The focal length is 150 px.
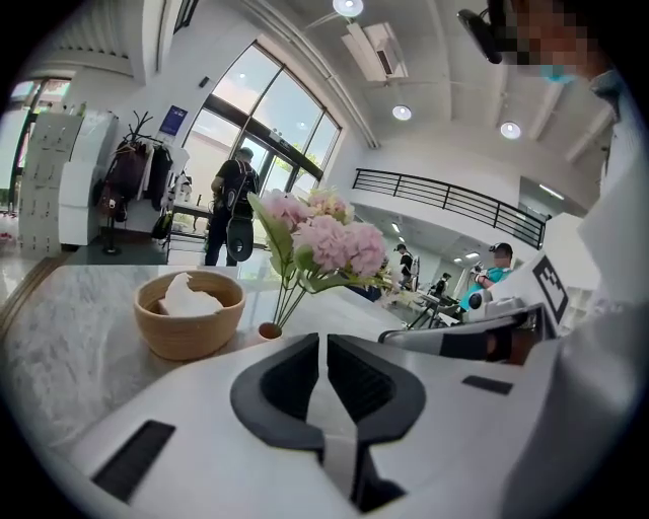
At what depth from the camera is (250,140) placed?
8.894ft

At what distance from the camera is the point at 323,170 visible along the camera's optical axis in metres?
4.52

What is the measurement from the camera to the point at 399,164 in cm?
442.9

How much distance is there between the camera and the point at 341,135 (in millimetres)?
4223

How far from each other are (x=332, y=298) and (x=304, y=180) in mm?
4359

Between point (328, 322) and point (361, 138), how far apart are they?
253.58 inches

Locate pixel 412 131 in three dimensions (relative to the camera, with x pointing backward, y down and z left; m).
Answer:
(-4.089, -4.566, -3.166)

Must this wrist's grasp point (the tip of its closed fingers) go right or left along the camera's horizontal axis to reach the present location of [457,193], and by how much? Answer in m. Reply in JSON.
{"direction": "right", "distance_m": 3.924}

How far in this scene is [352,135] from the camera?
4368 mm

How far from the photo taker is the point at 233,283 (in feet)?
1.08

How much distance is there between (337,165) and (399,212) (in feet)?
8.07

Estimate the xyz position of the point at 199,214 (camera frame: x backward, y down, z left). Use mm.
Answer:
(-1731, -609, 1713)

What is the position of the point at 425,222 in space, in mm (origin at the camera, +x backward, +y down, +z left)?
(-4106, -1098, -3092)

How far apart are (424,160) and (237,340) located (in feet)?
19.89

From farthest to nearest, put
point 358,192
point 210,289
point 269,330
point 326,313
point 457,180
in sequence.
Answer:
point 358,192 > point 457,180 > point 326,313 > point 210,289 > point 269,330

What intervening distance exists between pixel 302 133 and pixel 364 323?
4.80 metres

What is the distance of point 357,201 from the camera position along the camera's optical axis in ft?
16.83

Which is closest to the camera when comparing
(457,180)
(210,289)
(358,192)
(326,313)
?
(210,289)

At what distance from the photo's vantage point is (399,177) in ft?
14.56

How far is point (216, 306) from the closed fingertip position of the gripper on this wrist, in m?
0.26

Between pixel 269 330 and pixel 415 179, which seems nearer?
pixel 269 330

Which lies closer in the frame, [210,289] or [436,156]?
[210,289]

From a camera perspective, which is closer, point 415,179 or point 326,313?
point 326,313

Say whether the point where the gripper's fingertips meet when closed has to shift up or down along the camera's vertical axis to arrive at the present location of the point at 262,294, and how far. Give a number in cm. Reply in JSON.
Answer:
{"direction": "down", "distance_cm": 7.4}

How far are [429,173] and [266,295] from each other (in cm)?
560.6

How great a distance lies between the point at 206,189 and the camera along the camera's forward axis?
98.40 inches

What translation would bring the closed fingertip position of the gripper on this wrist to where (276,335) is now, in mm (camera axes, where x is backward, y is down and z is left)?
(-82, 52, 73)
